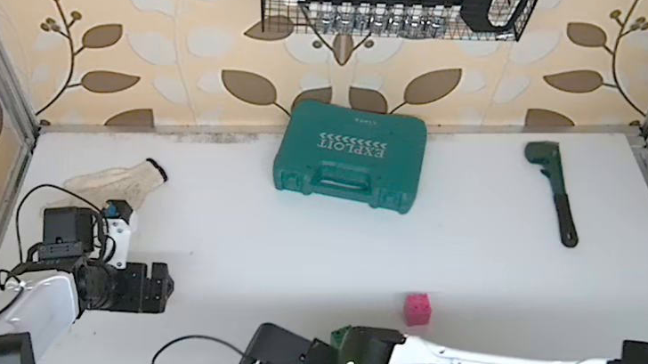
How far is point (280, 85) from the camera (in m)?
1.19
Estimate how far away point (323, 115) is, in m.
1.22
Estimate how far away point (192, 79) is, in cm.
117.5
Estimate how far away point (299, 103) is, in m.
1.22
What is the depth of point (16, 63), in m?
1.16
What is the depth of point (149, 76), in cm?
117.1
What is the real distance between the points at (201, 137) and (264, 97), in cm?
13.9
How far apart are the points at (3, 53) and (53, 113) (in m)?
0.15
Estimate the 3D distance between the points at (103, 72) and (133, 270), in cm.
46.1
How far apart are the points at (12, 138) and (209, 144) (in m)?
0.38
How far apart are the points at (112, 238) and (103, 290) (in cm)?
8.3
